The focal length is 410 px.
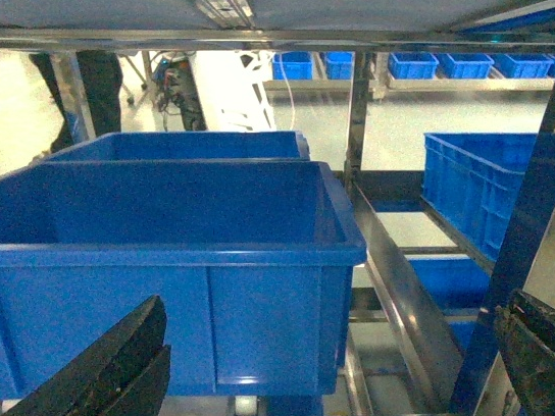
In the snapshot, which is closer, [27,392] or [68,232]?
[27,392]

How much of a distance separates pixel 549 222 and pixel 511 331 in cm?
17.6

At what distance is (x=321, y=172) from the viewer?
1.955ft

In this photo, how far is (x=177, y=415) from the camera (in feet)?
1.352

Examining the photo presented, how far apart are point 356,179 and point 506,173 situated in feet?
1.400

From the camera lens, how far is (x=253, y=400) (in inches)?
16.44

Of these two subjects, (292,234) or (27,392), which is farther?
(292,234)

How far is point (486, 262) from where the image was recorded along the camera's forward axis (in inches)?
27.70

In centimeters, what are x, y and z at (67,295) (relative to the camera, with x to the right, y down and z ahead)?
(-18.3, 7.7, 37.2)

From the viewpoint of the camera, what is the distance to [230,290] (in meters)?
0.364

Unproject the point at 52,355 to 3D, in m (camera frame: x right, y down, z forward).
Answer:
(-0.212, 0.140, 0.401)

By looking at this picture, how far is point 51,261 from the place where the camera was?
0.346 metres

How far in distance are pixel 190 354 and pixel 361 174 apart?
2.404 ft

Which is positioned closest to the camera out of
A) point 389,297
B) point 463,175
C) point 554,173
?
point 554,173

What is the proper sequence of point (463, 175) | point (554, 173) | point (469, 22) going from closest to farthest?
point (554, 173), point (469, 22), point (463, 175)

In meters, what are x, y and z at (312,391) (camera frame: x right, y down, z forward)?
(0.035, 0.179, 0.401)

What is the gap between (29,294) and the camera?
1.221 ft

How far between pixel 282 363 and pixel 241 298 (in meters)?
0.082

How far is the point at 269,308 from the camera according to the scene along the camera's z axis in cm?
37.0

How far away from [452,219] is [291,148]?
14.99 inches

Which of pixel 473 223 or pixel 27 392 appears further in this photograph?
pixel 473 223

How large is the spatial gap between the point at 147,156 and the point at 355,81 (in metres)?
0.509

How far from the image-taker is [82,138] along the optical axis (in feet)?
3.157
